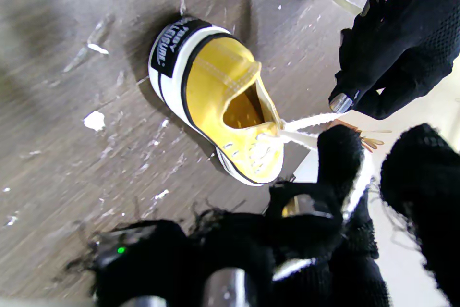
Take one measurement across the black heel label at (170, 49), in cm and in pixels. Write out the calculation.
Real size ≈ 4.3 cm
Edges: (155, 69), (195, 18)
Size in the image = √((195 − 155)² + (69 − 18)²) = 65 px
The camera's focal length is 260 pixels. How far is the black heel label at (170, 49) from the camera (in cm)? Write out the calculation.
Depth = focal length × real size / size in the image = 260 × 4.3 / 65 = 17.2 cm
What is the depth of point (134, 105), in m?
0.182
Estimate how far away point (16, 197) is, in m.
0.142
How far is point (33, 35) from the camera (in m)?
0.116
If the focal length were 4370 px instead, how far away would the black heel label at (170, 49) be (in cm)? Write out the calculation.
Depth = focal length × real size / size in the image = 4370 × 4.3 / 65 = 289.1 cm
